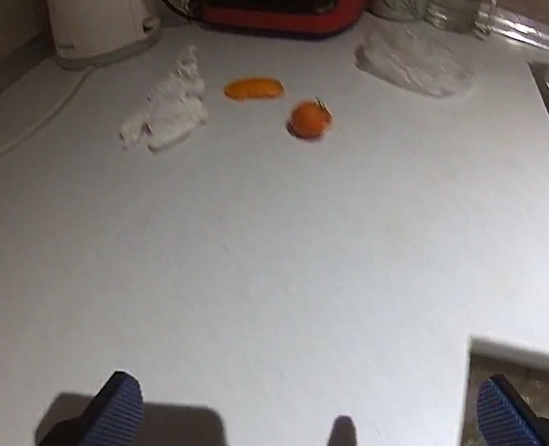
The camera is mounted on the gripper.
Tell me the distance from the viewpoint to the spot at pixel <107, 296>. A rough figure will do.
235 mm
Check whether the distance from the camera to the spot at pixel <150, 25> is below 300 mm.
no
The spot at pixel <68, 198> is how far from the camera? A rough figure will do.
297 mm
I'm trying to tell which is farther from the camera, the spot at pixel <304, 354> or the spot at pixel <466, 46>.
the spot at pixel <466, 46>
closest to cam between the spot at pixel <352, 381> and the spot at pixel <468, 107>?
the spot at pixel <352, 381>
